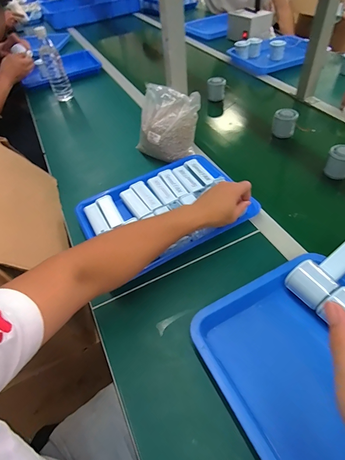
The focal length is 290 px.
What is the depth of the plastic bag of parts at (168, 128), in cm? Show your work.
Edge pixels: (173, 89), (162, 161)
Real size ~ 18.0 cm
Size in the image = sqrt((173 - 162)**2 + (161 - 89)**2) = 73 px
Distance from the camera = focal length * real size / size in the image = 290 * 18.0 / 73 = 71.5 cm
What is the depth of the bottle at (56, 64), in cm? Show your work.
Edge pixels: (38, 26), (66, 101)
Real size ~ 28.4 cm
Size in the image = sqrt((66 - 38)**2 + (101 - 26)**2) = 80 px
Distance from the camera = focal length * real size / size in the image = 290 * 28.4 / 80 = 103.0 cm
